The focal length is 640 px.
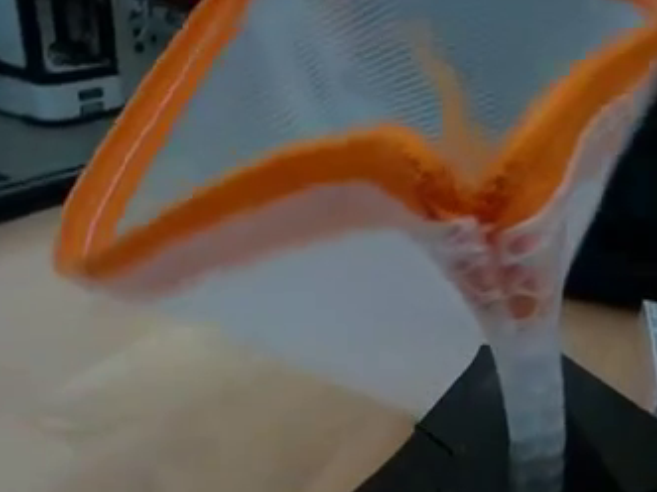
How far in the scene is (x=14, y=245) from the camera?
0.45 metres

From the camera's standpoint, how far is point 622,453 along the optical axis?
61 mm

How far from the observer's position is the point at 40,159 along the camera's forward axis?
119.34 inches

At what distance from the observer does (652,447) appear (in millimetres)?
62

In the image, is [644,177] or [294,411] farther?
[644,177]

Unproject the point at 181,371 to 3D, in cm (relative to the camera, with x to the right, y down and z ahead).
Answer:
(-7.1, 6.3, 33.5)

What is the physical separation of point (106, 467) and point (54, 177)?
0.30m

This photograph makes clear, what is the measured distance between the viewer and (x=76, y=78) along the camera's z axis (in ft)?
11.49

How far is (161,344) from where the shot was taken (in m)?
0.36

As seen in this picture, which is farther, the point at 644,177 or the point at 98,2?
the point at 98,2

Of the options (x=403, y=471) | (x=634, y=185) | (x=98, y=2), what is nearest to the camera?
(x=403, y=471)

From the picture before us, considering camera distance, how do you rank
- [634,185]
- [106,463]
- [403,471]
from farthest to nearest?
[634,185] > [106,463] > [403,471]

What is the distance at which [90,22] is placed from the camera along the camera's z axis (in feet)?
11.63

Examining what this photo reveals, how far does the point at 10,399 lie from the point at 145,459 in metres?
0.08

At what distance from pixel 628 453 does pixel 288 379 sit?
279 mm

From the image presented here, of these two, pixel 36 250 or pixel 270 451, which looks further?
pixel 36 250

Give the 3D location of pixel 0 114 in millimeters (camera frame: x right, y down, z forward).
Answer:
(-1595, -652, 3538)

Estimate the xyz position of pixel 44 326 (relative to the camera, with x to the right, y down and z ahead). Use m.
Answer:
(-0.146, 0.043, 0.368)

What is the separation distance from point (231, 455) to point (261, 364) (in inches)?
2.56

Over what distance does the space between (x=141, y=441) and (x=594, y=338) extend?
255mm

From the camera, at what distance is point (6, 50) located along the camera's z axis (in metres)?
3.43

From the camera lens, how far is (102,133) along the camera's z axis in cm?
339.2

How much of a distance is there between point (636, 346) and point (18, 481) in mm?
322
